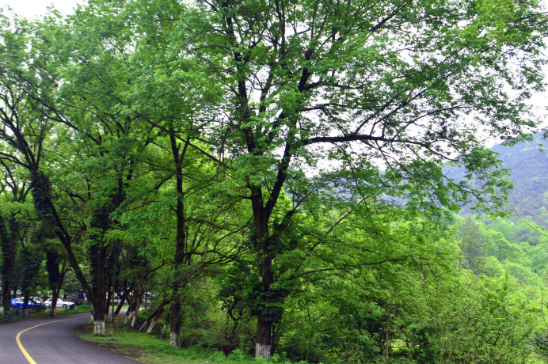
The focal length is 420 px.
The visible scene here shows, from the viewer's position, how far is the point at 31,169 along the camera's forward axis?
21.4 metres

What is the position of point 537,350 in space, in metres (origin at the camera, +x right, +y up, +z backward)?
(8.33, -5.32, -12.60)

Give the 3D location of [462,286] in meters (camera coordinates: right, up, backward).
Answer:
(6.58, -3.63, -14.13)

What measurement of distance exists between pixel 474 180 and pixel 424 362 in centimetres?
779

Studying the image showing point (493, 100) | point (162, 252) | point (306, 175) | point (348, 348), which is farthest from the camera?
point (162, 252)

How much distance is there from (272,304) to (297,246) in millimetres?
2149

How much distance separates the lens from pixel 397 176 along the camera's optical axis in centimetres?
1320

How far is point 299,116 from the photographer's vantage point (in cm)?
1203

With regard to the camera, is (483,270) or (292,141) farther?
(483,270)

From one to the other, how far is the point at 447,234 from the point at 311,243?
4475 millimetres

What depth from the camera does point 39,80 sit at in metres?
19.6

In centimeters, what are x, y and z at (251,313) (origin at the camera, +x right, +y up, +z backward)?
(-80, -481, -1517)

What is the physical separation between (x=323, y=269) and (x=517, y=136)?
7126 mm

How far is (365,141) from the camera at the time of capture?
45.5 feet

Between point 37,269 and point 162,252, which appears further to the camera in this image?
point 37,269

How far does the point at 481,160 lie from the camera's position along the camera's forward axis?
39.9 feet

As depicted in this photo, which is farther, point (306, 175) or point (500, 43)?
point (306, 175)

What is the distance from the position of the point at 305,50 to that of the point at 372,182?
4.54 m

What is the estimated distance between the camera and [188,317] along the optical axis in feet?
79.3

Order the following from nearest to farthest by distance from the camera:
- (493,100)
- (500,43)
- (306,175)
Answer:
(500,43), (493,100), (306,175)

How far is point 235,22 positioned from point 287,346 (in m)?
13.3

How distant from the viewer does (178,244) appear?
1866cm

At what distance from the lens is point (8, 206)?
106 ft
